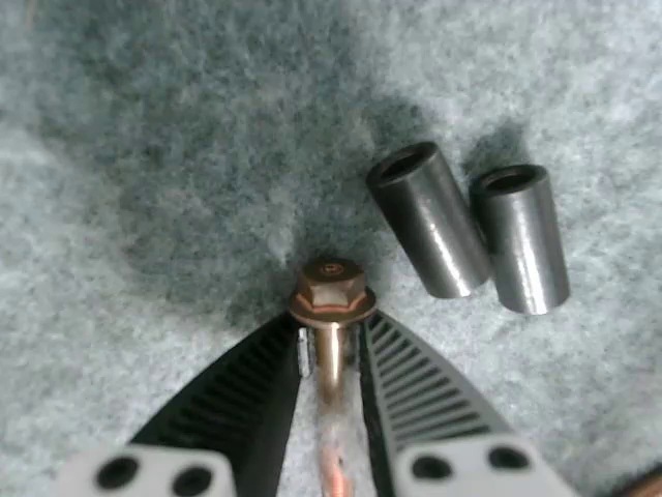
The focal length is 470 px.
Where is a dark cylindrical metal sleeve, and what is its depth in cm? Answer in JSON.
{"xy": [412, 185], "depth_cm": 10.1}
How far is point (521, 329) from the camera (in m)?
0.14
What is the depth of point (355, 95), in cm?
10.4
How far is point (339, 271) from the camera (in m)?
0.11
